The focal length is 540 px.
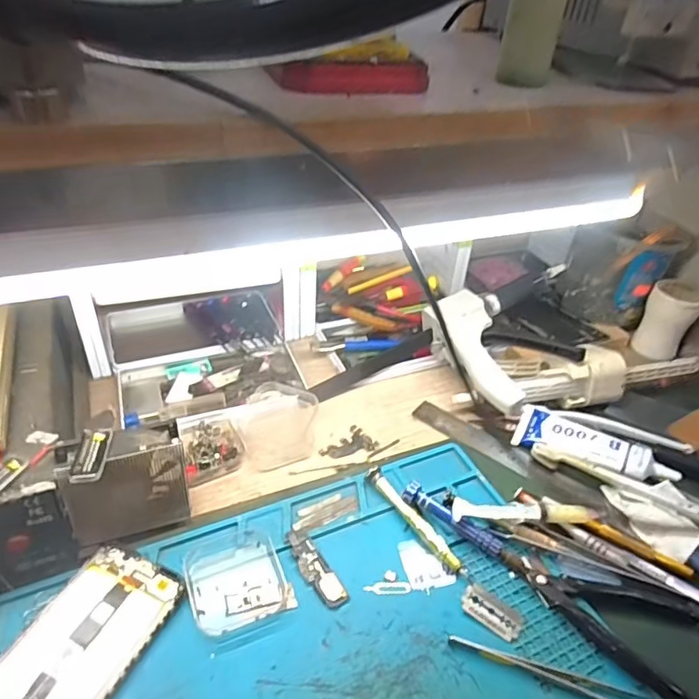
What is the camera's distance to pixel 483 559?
0.411 meters

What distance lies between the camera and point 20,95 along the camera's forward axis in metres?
0.225

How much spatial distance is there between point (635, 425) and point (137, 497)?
0.465 meters

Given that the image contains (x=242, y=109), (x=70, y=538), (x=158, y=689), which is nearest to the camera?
(x=242, y=109)

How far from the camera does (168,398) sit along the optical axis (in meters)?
0.531

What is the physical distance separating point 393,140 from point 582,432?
0.334 meters

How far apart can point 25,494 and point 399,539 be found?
0.863ft

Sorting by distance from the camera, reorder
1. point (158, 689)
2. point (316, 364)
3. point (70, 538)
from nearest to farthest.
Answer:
1. point (158, 689)
2. point (70, 538)
3. point (316, 364)

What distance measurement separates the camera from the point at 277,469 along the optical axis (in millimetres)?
476

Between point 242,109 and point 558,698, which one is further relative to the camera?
point 558,698

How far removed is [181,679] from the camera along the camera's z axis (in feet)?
1.090

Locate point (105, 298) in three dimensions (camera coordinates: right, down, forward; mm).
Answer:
(-233, -49, 513)

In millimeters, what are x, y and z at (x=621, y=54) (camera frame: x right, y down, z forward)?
(218, -237, 431)

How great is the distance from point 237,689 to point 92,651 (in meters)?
0.093

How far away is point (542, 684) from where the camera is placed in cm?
34.6

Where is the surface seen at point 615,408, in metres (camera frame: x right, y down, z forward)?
(0.277, 0.062, 0.560)

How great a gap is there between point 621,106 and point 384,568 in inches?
14.27

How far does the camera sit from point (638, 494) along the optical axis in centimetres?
46.0

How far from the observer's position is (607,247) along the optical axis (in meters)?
0.624

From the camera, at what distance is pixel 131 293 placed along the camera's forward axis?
20.72 inches

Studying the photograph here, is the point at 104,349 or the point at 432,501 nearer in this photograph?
the point at 432,501

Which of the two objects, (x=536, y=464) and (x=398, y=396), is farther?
(x=398, y=396)

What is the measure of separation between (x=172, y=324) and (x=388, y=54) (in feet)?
1.394
